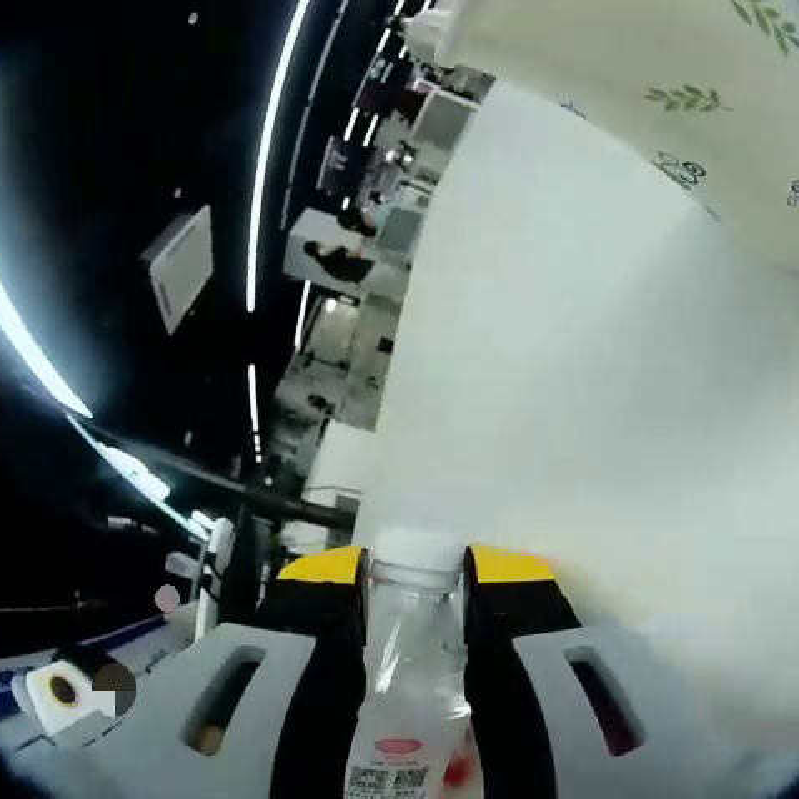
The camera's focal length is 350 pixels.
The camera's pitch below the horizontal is 11°.
